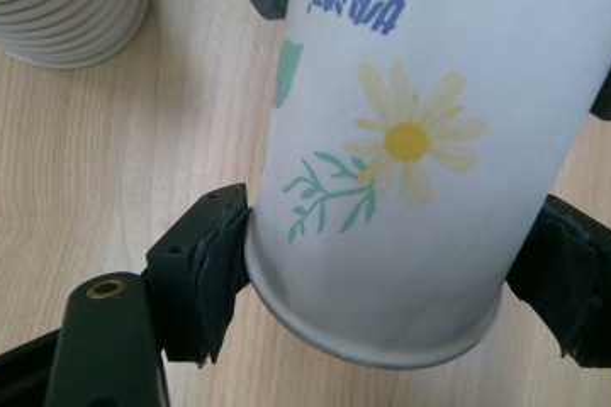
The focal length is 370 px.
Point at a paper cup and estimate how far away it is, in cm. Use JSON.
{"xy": [437, 92], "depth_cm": 4.8}
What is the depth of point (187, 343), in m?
0.071
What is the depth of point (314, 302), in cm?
6.5
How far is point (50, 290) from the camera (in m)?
0.154
